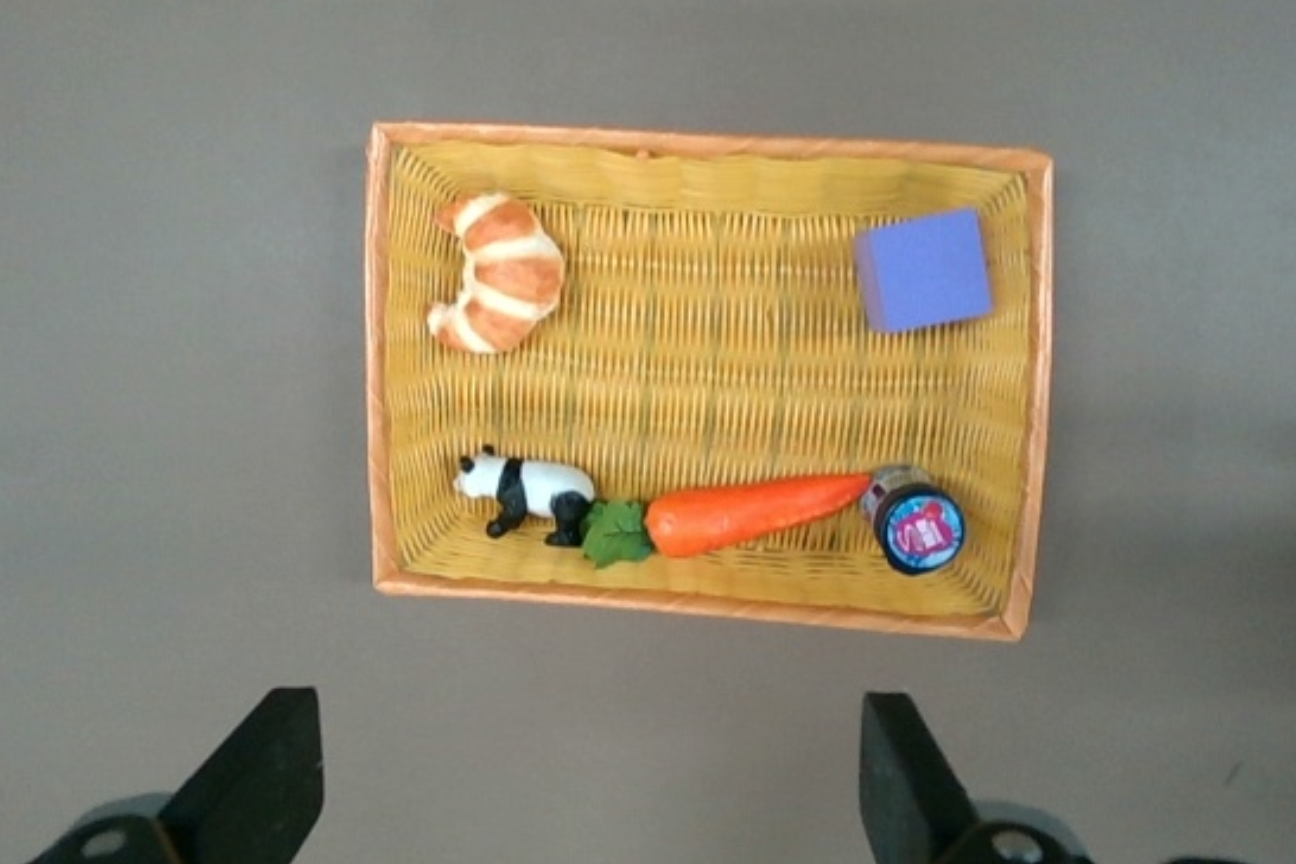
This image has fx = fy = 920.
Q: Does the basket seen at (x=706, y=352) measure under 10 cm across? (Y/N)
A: N
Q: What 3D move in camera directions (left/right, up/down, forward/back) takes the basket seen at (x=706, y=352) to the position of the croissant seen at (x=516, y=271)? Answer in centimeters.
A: 11.7 to the left / 4.6 up / 4.4 back
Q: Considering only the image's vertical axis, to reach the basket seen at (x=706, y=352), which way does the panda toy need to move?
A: up
